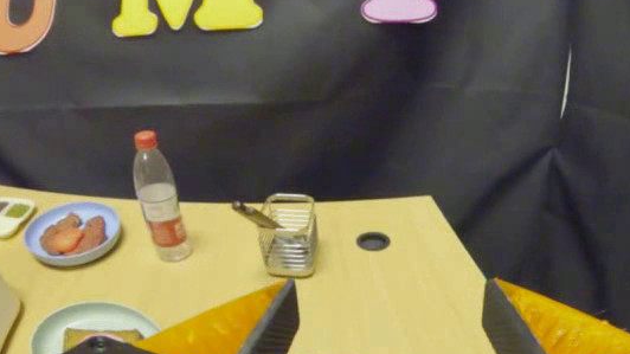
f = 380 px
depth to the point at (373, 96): 81.4 centimeters
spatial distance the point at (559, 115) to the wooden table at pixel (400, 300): 64.7 centimeters
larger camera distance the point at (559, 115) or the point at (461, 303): the point at (559, 115)
